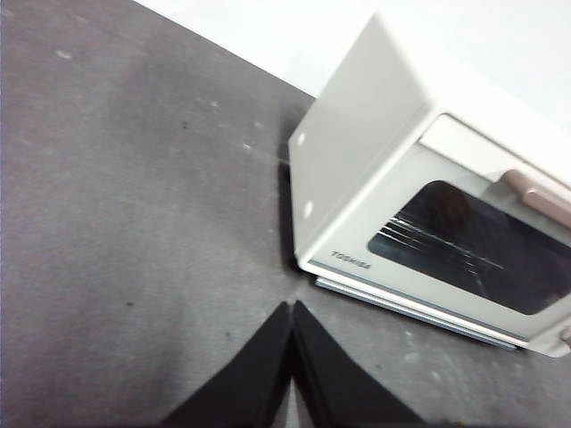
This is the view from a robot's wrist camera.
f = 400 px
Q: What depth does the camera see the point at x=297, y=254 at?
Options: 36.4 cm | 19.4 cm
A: 36.4 cm
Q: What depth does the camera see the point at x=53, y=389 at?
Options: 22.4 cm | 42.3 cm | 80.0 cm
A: 22.4 cm
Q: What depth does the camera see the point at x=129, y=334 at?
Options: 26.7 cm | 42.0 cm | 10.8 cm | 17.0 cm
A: 26.7 cm
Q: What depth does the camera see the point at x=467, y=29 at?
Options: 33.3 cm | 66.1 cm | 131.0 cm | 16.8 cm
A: 66.1 cm
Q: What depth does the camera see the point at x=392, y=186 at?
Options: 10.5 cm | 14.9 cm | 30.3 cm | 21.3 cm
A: 30.3 cm
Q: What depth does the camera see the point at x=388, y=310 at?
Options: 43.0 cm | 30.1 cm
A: 43.0 cm
